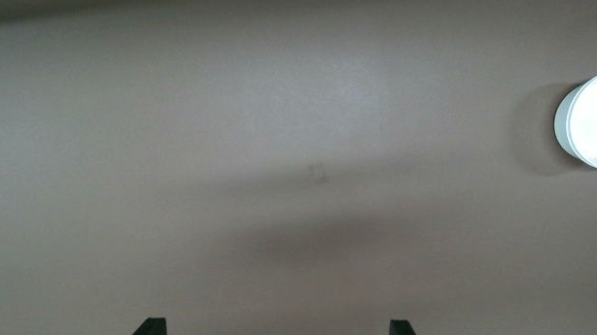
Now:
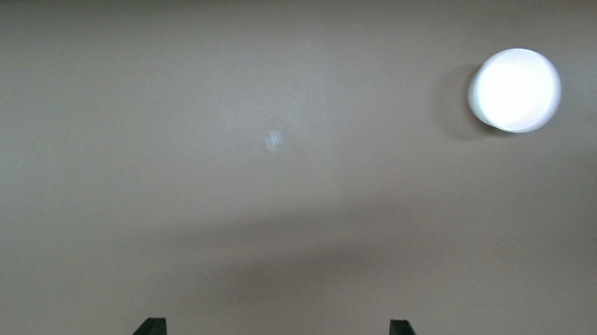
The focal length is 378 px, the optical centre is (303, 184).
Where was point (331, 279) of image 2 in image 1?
[379, 325]
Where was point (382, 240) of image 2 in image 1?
[440, 285]
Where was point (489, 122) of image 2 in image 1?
[576, 155]
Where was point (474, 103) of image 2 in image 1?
[561, 130]
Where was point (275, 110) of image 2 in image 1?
[320, 139]
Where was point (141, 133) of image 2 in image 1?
[173, 164]
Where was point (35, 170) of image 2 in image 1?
[66, 202]
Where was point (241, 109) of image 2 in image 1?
[282, 138]
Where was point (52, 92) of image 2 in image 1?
[79, 120]
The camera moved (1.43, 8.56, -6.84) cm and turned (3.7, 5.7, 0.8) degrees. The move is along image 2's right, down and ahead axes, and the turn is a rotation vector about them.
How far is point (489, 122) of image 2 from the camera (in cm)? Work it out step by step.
Match in image 1: (576, 155)
Lens distortion: small
With the camera's turn undone = (576, 155) rotated by (-3.7, -5.7, -0.8) degrees = (522, 177)
Parallax in y = 177 - 122 = 55 px
Pixels from centre = 177 - 184 = -7 px
Depth = (focal length * move down - pixels from centre * move ahead) / parallax = (378 * 8.56 - (-7) * (-6.84)) / 55 = (3235.68 - 47.88) / 55 = 3187.8 / 55 = 58.0 cm
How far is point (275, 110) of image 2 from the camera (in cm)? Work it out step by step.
Match in image 1: (320, 139)
Lens distortion: small
With the camera's turn undone = (320, 139) rotated by (-3.7, -5.7, -0.8) degrees = (282, 164)
Parallax in y = 164 - 110 = 54 px
Pixels from centre = 164 - 184 = -20 px
Depth = (focal length * move down - pixels from centre * move ahead) / parallax = (378 * 8.56 - (-20) * (-6.84)) / 54 = (3235.68 - 136.8) / 54 = 3098.88 / 54 = 57.4 cm
